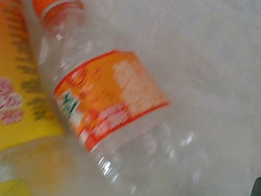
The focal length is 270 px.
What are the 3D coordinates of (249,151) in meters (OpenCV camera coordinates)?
(0.083, 0.037, 0.185)

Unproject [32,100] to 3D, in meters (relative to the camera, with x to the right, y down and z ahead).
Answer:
(-0.054, 0.001, 0.152)

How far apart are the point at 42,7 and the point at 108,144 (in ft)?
0.328

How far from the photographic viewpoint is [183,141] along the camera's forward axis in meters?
0.189

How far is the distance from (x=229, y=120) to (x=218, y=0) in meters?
0.089

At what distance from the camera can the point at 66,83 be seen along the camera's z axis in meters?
0.146

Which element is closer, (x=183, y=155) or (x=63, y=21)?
(x=63, y=21)

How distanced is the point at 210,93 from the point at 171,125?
3.6 centimetres

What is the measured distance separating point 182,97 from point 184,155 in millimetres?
41

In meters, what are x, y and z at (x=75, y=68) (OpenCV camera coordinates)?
(-0.030, -0.016, 0.145)

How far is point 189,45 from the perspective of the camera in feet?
0.642

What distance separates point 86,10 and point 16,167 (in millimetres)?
126

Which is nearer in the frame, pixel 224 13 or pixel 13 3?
pixel 13 3

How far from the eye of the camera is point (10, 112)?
0.141 metres

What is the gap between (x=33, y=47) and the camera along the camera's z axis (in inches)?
6.95

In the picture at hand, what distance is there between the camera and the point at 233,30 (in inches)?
7.67

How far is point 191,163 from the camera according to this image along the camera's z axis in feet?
0.613

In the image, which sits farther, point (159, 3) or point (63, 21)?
point (159, 3)

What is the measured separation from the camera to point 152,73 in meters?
0.195

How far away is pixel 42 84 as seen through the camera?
0.165m

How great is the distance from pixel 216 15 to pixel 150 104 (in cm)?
10.0
